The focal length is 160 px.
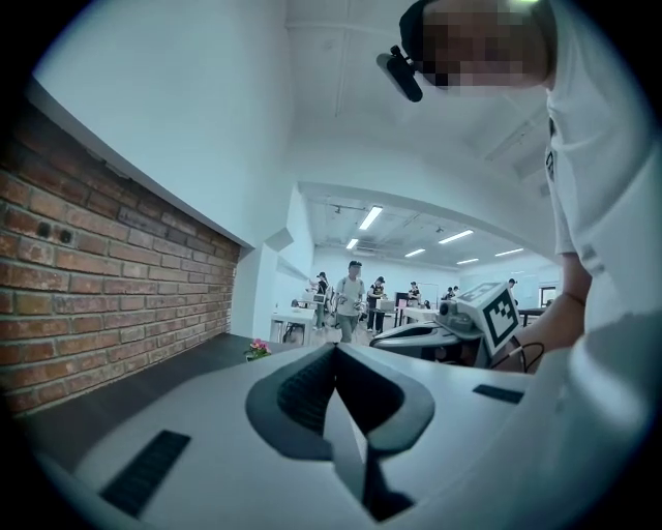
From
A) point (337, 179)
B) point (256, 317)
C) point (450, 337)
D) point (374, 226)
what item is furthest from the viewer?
point (374, 226)

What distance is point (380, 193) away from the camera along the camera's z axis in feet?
4.706

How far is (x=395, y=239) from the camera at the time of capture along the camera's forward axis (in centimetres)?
468.7

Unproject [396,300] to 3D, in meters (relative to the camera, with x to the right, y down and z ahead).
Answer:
(2.048, 1.127, 4.615)

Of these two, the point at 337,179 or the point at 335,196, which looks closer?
the point at 337,179

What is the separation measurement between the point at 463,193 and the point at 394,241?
130.69 inches

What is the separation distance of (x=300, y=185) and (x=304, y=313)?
1.776m

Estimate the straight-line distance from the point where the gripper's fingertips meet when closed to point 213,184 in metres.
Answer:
0.830

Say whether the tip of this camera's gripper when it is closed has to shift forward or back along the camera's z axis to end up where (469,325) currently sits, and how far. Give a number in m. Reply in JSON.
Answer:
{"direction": "forward", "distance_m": 0.035}

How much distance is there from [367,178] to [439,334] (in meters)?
1.597

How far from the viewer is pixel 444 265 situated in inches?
187.14

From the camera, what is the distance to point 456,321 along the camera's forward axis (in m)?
0.163

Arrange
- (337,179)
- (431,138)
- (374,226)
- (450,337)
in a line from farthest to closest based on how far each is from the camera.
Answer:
(374,226) → (431,138) → (337,179) → (450,337)

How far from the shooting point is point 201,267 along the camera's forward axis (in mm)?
725

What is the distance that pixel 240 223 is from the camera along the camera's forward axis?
0.885 m

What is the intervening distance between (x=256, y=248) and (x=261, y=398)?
1259 millimetres

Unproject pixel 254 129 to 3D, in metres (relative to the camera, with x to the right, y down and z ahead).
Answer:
(-0.498, -0.881, 0.766)

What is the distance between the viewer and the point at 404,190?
56.73 inches

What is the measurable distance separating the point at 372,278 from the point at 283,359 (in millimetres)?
4862

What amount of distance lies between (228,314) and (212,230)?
0.640 metres

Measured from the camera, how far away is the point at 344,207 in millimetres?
3456

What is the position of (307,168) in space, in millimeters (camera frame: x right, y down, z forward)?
(-235, -966, 1401)

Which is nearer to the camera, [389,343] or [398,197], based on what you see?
[389,343]

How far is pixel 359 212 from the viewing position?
12.060ft

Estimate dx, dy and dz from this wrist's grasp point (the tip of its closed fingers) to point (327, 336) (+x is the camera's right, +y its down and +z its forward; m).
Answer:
(-0.110, 1.795, 3.669)

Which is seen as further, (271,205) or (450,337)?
(271,205)

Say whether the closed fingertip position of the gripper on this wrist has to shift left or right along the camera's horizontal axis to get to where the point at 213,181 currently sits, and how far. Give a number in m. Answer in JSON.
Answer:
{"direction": "left", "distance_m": 0.547}
